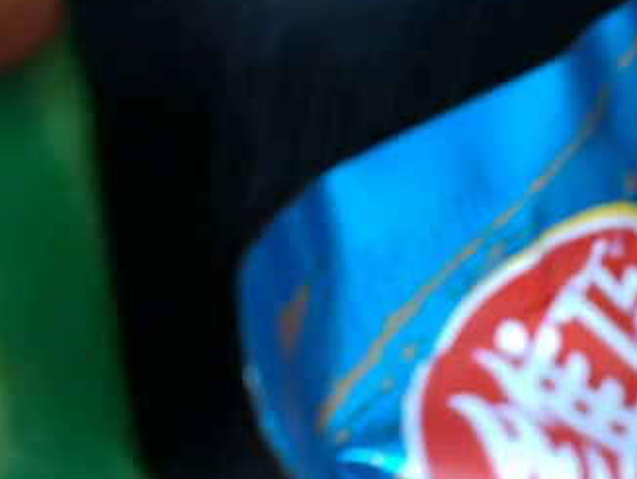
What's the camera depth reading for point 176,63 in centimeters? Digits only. 14
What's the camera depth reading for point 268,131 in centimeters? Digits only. 15
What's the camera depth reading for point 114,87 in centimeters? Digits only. 14
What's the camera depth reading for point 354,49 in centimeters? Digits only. 15
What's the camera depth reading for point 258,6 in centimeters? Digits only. 14
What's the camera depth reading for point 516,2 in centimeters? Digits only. 16
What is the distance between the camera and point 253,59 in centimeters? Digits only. 15
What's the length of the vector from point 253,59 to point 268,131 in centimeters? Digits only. 1
